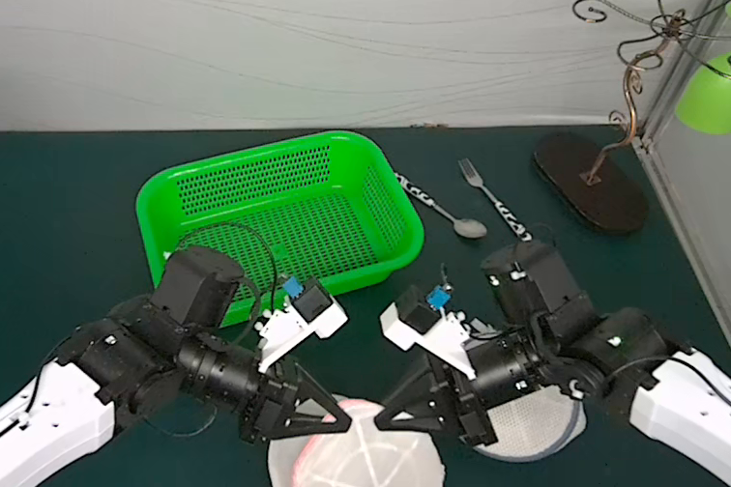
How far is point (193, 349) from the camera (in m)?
0.626
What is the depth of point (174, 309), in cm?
59.6
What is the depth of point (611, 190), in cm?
114.5
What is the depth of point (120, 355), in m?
0.561
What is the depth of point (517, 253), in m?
0.633
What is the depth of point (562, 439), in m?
0.837
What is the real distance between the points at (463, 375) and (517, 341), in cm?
6.6
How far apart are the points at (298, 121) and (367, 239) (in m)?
0.281
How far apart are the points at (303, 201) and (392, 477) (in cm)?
53.7
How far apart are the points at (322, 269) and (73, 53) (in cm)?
53.2
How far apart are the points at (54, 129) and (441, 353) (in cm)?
87.7
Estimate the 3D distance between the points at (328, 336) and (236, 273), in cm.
10.2
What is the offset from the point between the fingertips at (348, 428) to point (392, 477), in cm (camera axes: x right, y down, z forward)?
4.2, 5.0, 0.9
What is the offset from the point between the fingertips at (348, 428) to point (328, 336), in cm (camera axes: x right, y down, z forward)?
-2.1, -9.3, -2.9
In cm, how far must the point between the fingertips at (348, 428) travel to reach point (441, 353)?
12.0
